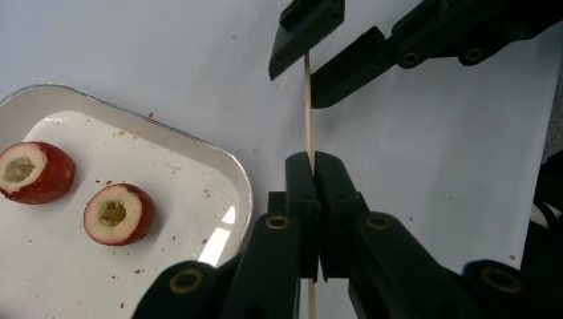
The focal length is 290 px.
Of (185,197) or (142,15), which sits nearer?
(185,197)

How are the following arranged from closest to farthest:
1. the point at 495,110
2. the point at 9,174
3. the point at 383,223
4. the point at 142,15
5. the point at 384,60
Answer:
the point at 383,223 < the point at 384,60 < the point at 9,174 < the point at 495,110 < the point at 142,15

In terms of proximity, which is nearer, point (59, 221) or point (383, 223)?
point (383, 223)

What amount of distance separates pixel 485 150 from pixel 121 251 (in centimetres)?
19.6

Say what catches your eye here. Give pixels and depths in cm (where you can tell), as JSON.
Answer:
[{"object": "thin wooden skewer", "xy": [308, 108]}, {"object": "white tray", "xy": [201, 141], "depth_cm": 14.1}]

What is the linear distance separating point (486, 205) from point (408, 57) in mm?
89

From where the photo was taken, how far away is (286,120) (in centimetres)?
16.4

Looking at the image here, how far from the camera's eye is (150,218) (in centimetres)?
13.9

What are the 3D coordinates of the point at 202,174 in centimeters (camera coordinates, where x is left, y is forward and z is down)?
(4.2, 15.3, 0.8)

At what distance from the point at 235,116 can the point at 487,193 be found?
140 mm

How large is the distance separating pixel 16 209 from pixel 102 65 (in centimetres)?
9.4

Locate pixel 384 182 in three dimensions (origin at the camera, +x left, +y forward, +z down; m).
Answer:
(-0.054, 0.151, 0.012)

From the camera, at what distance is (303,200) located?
0.08m

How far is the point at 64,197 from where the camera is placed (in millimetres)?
152

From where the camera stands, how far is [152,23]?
188 millimetres

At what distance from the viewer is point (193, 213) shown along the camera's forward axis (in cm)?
14.8

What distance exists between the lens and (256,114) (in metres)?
0.17

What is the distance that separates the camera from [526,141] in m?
0.15
